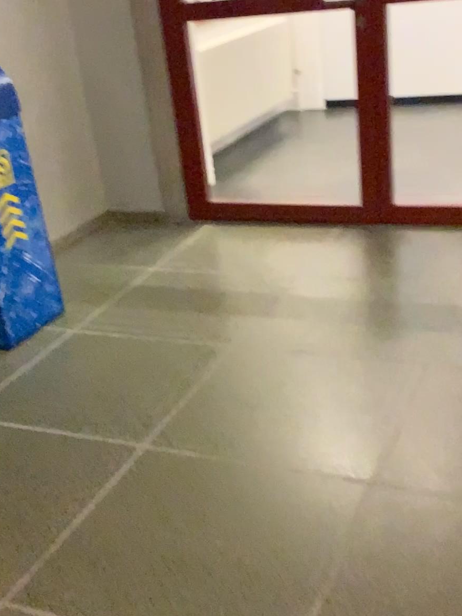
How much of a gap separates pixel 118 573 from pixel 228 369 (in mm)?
1044

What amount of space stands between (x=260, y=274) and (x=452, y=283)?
86 centimetres

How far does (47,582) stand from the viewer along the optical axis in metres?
2.04

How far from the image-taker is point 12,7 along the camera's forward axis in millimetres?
3915

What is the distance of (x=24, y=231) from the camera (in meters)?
3.35

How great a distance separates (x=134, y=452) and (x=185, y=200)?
2.14 meters

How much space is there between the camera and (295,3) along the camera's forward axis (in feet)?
13.0

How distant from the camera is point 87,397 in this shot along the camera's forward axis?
2875 millimetres

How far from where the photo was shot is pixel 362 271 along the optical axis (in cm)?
371

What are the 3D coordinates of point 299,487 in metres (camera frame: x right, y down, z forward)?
(0.19, 0.49, 2.28)

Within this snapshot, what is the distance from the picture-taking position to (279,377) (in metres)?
2.86

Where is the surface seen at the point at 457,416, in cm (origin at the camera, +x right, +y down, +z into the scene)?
(68, 33, 251)

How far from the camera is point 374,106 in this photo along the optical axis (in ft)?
12.5

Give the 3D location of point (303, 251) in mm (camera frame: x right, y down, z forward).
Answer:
(351, -272, 4040)

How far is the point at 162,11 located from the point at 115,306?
60.0 inches

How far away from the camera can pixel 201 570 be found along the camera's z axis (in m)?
2.02

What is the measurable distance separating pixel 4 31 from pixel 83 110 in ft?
2.31
